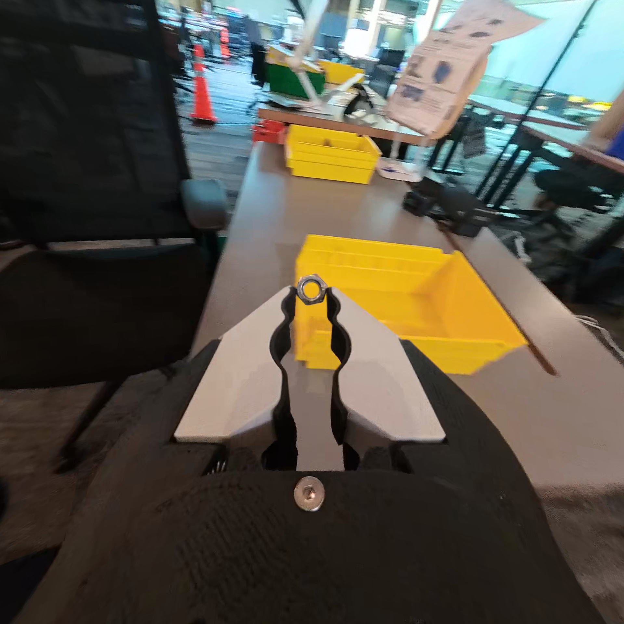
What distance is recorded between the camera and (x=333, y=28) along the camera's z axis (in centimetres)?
483.7

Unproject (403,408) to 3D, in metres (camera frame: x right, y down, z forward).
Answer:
(0.025, 0.026, 0.071)

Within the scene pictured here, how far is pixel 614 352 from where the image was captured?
4.937 ft

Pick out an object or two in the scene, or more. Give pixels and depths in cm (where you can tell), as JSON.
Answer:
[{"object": "yellow bin", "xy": [422, 304], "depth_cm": 51.9}, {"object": "silver hex nut", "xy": [311, 289]}, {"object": "black chair", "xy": [94, 169], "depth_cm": 68.0}]

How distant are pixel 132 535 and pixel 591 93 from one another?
5542 mm

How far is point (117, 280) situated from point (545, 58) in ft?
19.458

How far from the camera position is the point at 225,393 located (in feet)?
0.247

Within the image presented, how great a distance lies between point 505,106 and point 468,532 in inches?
135.00

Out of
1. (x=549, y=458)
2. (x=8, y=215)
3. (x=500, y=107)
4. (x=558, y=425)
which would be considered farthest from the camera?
(x=500, y=107)

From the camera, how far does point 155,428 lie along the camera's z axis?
0.217ft

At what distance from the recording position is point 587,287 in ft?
5.590

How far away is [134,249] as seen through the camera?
805 millimetres

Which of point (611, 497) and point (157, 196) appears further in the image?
point (611, 497)

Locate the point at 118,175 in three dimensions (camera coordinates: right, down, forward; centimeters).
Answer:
(-52.0, -36.8, 70.4)

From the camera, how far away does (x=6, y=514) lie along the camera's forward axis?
709 mm

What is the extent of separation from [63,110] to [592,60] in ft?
18.351

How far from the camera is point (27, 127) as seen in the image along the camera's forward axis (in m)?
0.601

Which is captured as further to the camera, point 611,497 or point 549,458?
point 611,497
